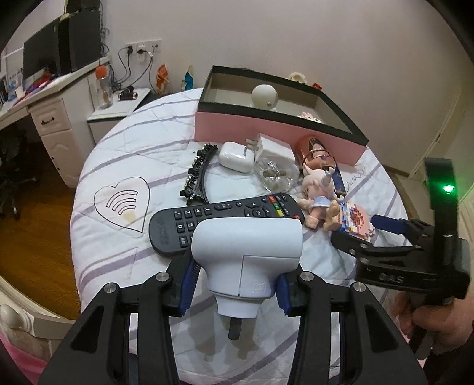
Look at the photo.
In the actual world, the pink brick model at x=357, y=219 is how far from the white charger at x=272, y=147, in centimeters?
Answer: 13.5
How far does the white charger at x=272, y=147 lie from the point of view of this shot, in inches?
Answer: 8.6
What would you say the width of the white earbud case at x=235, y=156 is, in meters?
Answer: 0.042
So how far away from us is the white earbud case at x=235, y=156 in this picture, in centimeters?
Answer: 20.7
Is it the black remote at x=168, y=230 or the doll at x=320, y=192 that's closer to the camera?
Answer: black remote
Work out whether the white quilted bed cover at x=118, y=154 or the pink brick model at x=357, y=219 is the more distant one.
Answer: white quilted bed cover
